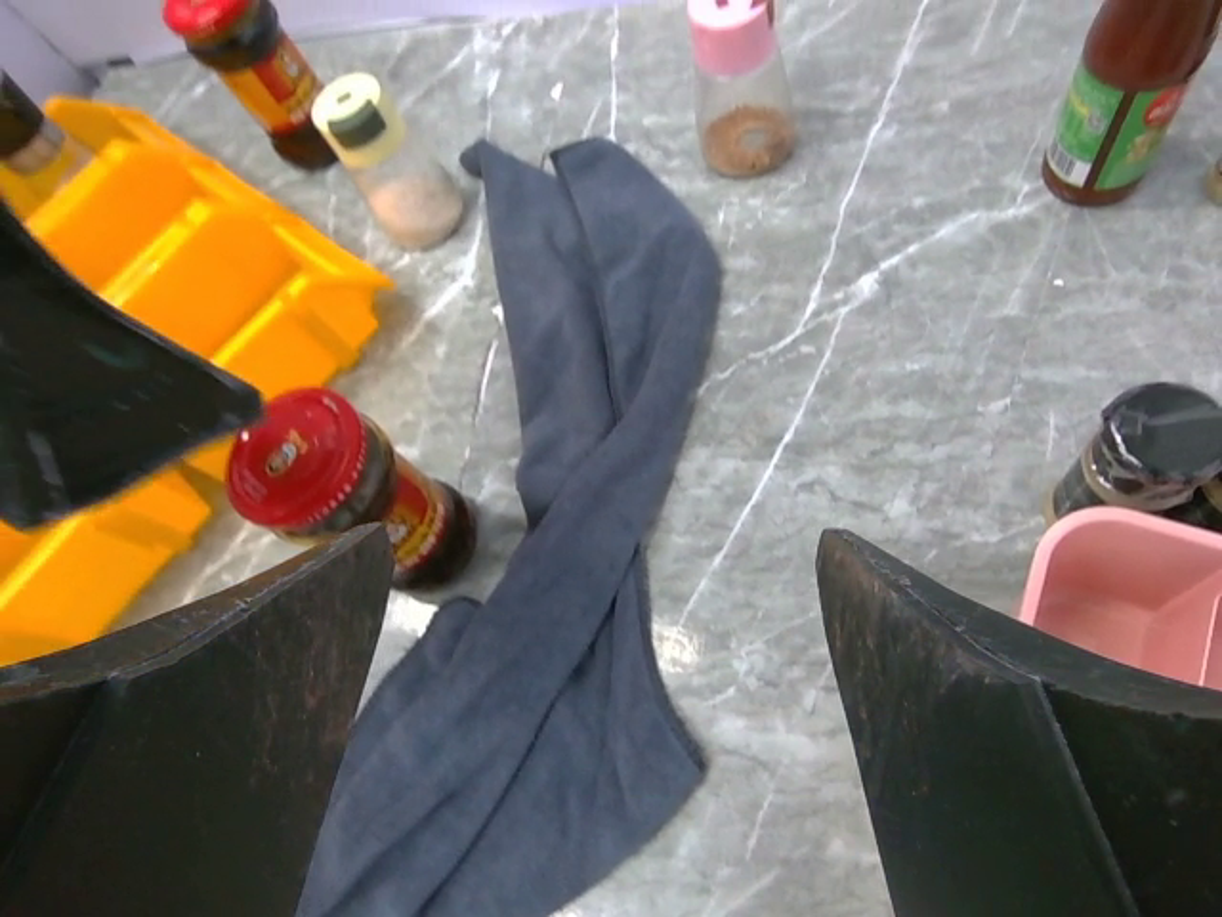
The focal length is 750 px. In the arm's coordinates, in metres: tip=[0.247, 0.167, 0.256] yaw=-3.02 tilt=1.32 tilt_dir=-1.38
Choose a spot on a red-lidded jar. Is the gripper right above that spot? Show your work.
Red-lidded jar: pixel (316, 472)
Going straight down, the gripper lands at: (752, 697)
Gap right in the image ≈ -0.161 m
Gap up in the image ≈ 0.078 m
Image right, in the arm's axes = (cos(yaw), sin(yaw)) = (cos(-3.02), sin(-3.02)) = (-0.993, -0.121)
Image up, in the arm's axes = (-sin(yaw), cos(yaw)) = (0.121, -0.993)
Move = gap right × image right + gap up × image up = -0.161 × (-0.993, -0.121) + 0.078 × (0.121, -0.993) = (0.169, -0.058) m
Goal = tip + move = (0.247, 0.167) + (0.169, -0.058) = (0.416, 0.109) m
Length of the move = √(0.169² + (-0.058)²) = 0.179 m
Lined up (within 0.02 m)? 0.179 ≥ 0.02, so no
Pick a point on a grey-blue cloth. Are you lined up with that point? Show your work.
Grey-blue cloth: pixel (524, 753)
Going straight down, the gripper lands at: (752, 697)
Gap right in the image ≈ -0.112 m
Gap up in the image ≈ -0.026 m
Image right, in the arm's axes = (cos(yaw), sin(yaw)) = (cos(-3.02), sin(-3.02)) = (-0.993, -0.121)
Image up, in the arm's axes = (-sin(yaw), cos(yaw)) = (0.121, -0.993)
Move = gap right × image right + gap up × image up = -0.112 × (-0.993, -0.121) + (-0.026) × (0.121, -0.993) = (0.108, 0.039) m
Goal = tip + move = (0.247, 0.167) + (0.108, 0.039) = (0.355, 0.206) m
Length of the move = √(0.108² + 0.039²) = 0.115 m
Lined up (within 0.02 m)? 0.115 ≥ 0.02, so no
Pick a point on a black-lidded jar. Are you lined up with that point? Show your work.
Black-lidded jar: pixel (1148, 467)
Going straight down, the gripper lands at: (752, 697)
Gap right in the image ≈ 0.158 m
Gap up in the image ≈ 0.063 m
Image right, in the arm's axes = (cos(yaw), sin(yaw)) = (cos(-3.02), sin(-3.02)) = (-0.993, -0.121)
Image up, in the arm's axes = (-sin(yaw), cos(yaw)) = (0.121, -0.993)
Move = gap right × image right + gap up × image up = 0.158 × (-0.993, -0.121) + 0.063 × (0.121, -0.993) = (-0.149, -0.082) m
Goal = tip + move = (0.247, 0.167) + (-0.149, -0.082) = (0.098, 0.085) m
Length of the move = √((-0.149)² + (-0.082)²) = 0.170 m
Lined up (within 0.02 m)? 0.170 ≥ 0.02, so no
